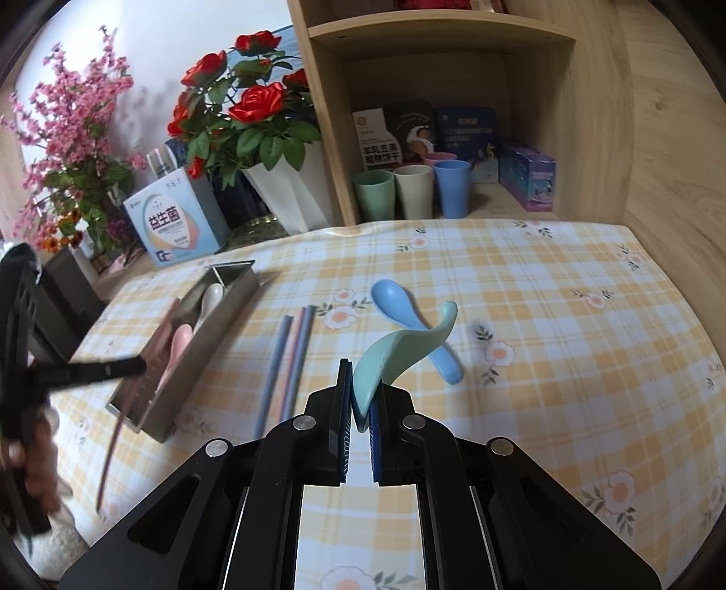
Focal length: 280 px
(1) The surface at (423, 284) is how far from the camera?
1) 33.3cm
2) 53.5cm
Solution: 1) 33.3cm
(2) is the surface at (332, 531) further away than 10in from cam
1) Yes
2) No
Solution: 2) No
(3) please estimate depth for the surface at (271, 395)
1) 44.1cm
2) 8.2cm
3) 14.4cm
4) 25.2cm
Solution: 4) 25.2cm
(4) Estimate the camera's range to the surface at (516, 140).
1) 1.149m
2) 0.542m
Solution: 2) 0.542m
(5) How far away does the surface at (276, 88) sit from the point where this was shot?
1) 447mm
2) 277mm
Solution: 2) 277mm
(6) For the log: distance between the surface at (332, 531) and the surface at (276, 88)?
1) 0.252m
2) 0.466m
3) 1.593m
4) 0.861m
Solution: 2) 0.466m
